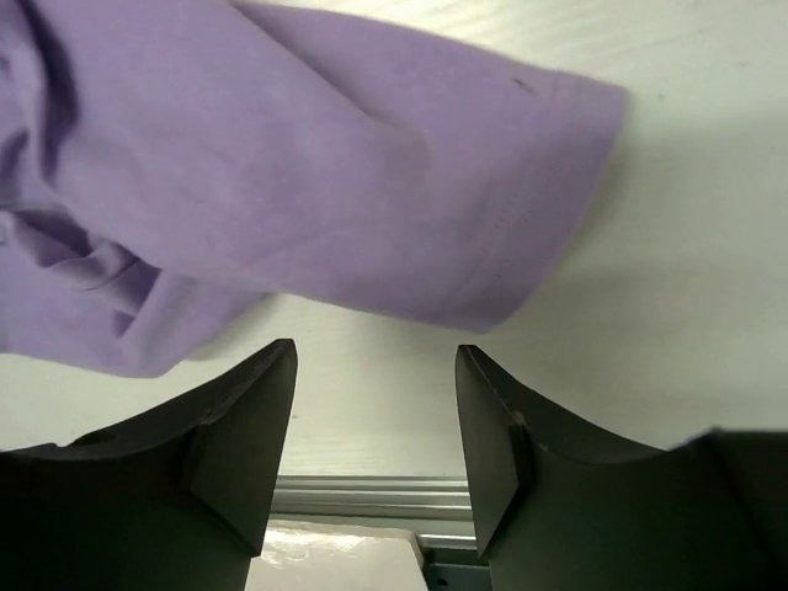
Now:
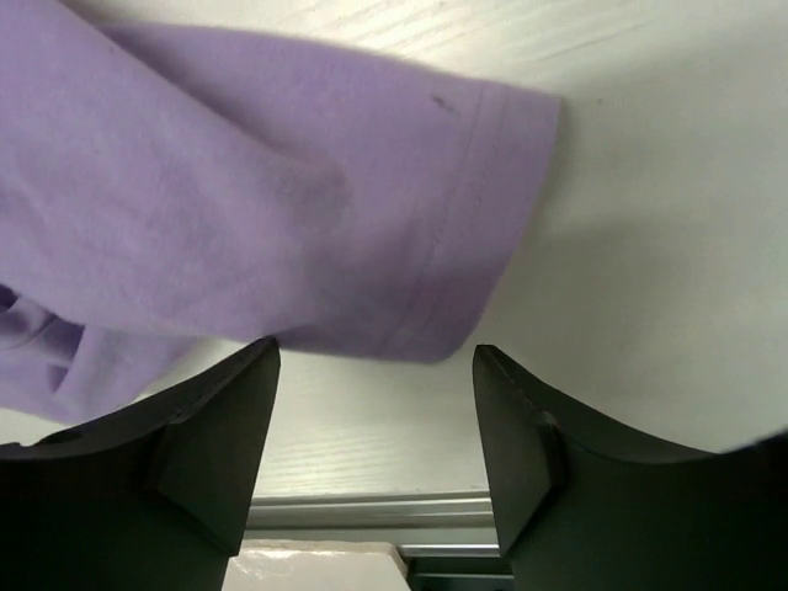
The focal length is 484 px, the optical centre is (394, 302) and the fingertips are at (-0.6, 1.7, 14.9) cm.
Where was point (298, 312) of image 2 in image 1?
[368, 269]
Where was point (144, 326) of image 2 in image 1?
[219, 275]
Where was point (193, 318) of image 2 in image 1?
[269, 268]
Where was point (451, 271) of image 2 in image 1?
[515, 239]
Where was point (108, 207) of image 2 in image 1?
[208, 158]
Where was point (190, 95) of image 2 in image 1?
[302, 61]
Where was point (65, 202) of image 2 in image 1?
[168, 152]
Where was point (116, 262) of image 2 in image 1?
[206, 210]
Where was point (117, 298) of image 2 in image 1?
[201, 244]
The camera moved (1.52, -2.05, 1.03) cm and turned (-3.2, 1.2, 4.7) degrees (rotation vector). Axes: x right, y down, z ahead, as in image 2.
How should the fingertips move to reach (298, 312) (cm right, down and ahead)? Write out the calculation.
Same point in image 1: (368, 269)
Lens distortion: small
Without the rotation = (368, 269) rotated by (3.2, -1.2, -4.7) degrees = (354, 244)
Disparity in y = 244 - 312 = -68 px
Pixels from centre = 244 - 302 = -58 px
Depth = (focal length * move down - pixels from centre * move ahead) / disparity = (484 * (-2.05) - (-58) * 1.03) / (-68) = (-992.2 - (-59.74)) / (-68) = -932.46 / (-68) = 13.7 cm
Right of the camera = (x - centre x) * depth / focal length = (298 - 394) * 13.7 / 484 = -2.7 cm
Down from the camera = (y - centre y) * depth / focal length = (312 - 302) * 13.7 / 484 = 0.3 cm
From the fingertips = (right, down, depth) - fingertips = (-2.7, 0.3, 13.7) - (-0.6, 1.7, 14.9) = (-2.1, -1.4, -1.2) cm
Between the fingers? no
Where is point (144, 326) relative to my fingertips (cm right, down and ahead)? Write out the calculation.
Same point in image 1: (219, 275)
Lens distortion: small
Without the rotation = (219, 275) rotated by (3.2, -1.2, -4.7) degrees = (204, 263)
Disparity in y = 263 - 326 = -63 px
Pixels from centre = 263 - 302 = -39 px
Depth = (focal length * move down - pixels from centre * move ahead) / disparity = (484 * (-2.05) - (-39) * 1.03) / (-63) = (-992.2 - (-40.17)) / (-63) = -952.03 / (-63) = 15.1 cm
Right of the camera = (x - centre x) * depth / focal length = (144 - 394) * 15.1 / 484 = -7.8 cm
Down from the camera = (y - centre y) * depth / focal length = (326 - 302) * 15.1 / 484 = 0.7 cm
From the fingertips = (right, down, depth) - fingertips = (-7.8, 0.7, 15.1) - (-0.6, 1.7, 14.9) = (-7.2, -1.0, 0.2) cm
Between the fingers? no
